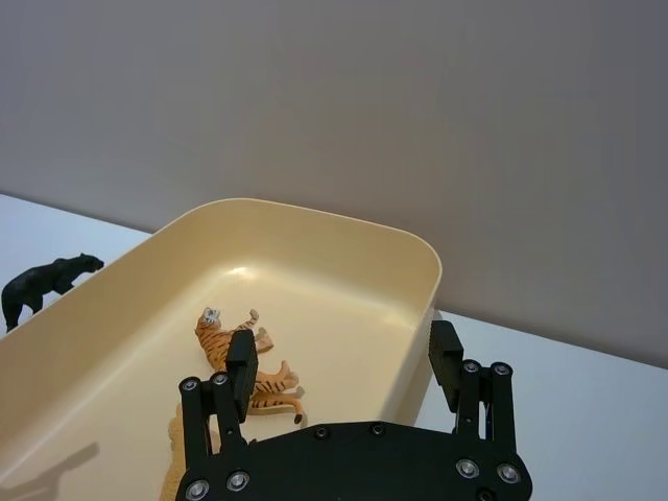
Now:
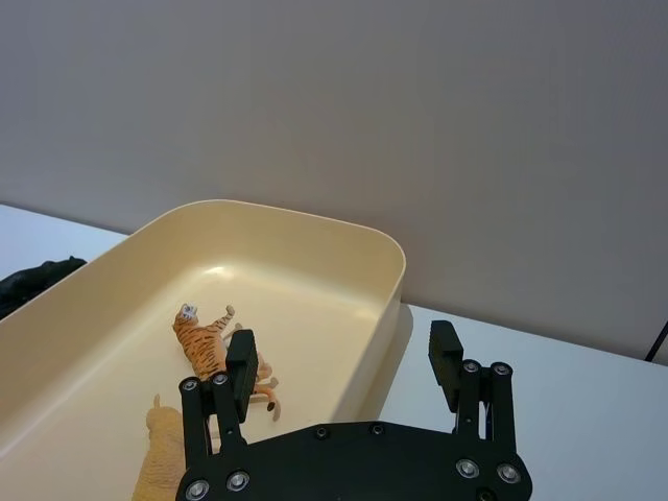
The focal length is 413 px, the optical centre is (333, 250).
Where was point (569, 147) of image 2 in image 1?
[632, 144]
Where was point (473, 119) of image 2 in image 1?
[521, 113]
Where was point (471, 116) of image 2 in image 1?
[519, 110]
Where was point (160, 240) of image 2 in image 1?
[181, 241]
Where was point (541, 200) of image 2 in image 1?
[594, 202]
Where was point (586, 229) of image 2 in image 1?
[645, 233]
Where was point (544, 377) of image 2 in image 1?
[591, 392]
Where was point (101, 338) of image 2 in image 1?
[122, 342]
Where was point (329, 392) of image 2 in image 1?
[359, 405]
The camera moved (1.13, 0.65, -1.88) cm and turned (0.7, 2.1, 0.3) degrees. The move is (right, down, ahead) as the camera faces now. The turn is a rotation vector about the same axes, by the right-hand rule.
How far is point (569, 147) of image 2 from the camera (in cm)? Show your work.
Same point in image 1: (632, 144)
Lens distortion: small
Without the rotation = (632, 144) rotated by (-0.7, -2.1, -0.3) degrees = (608, 150)
Shift in x = 608 - 569 = 39 px
Pixels from centre = 608 - 333 = 275 px
Depth = (focal length * move right - pixels from centre * move ahead) / shift = (413 * 1.13 - 275 * (-1.88)) / 39 = (466.69 - (-517)) / 39 = 983.69 / 39 = 25.2 cm
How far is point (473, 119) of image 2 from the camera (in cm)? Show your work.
Same point in image 1: (521, 113)
Lens distortion: small
Without the rotation = (521, 113) rotated by (-0.7, -2.1, -0.3) degrees = (502, 120)
Shift in x = 502 - 473 = 29 px
Pixels from centre = 502 - 333 = 169 px
Depth = (focal length * move right - pixels from centre * move ahead) / shift = (413 * 1.13 - 169 * (-1.88)) / 29 = (466.69 - (-317.72)) / 29 = 784.41 / 29 = 27.0 cm
